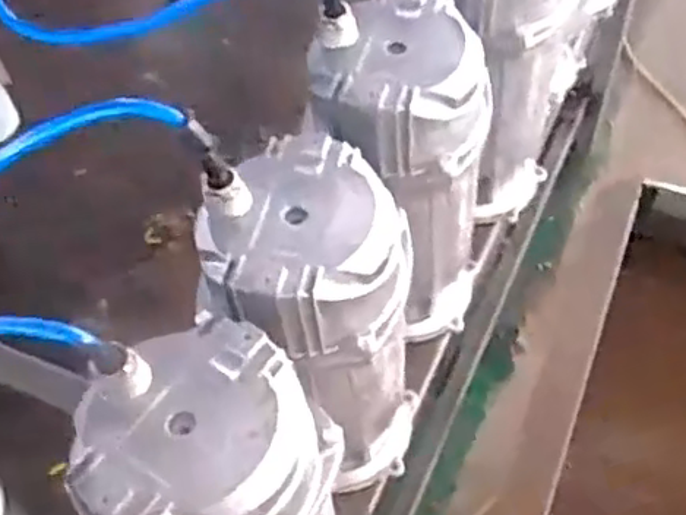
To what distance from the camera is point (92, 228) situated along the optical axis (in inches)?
34.72

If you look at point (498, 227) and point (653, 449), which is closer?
point (498, 227)

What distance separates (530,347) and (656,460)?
608mm

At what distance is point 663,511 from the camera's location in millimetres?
1032

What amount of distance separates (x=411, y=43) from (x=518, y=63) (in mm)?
145

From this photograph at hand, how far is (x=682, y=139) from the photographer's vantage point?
6.595 ft

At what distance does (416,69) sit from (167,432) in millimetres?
293

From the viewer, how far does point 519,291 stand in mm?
1753

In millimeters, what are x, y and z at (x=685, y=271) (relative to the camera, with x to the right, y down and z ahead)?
(408, 17, 957)

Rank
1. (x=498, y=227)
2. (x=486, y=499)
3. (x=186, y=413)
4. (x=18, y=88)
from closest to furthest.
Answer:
(x=186, y=413)
(x=498, y=227)
(x=18, y=88)
(x=486, y=499)

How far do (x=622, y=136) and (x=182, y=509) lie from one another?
76.49 inches

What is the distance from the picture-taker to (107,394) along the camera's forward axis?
0.426 m

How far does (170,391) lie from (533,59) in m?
0.422

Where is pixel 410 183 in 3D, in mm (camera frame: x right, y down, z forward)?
(49, -51, 587)

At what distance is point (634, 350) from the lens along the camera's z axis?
1017mm

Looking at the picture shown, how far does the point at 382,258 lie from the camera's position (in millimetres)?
483

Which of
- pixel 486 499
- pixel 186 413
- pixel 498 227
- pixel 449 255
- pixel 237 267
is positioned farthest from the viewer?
pixel 486 499

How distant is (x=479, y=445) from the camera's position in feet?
5.013

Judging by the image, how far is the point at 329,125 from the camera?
57.8 cm

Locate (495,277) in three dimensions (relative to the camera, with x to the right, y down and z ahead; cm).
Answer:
(29.2, 3.9, 155.5)

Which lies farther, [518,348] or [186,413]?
[518,348]

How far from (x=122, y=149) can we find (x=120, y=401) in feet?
1.691

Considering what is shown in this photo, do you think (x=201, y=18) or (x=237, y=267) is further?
(x=201, y=18)
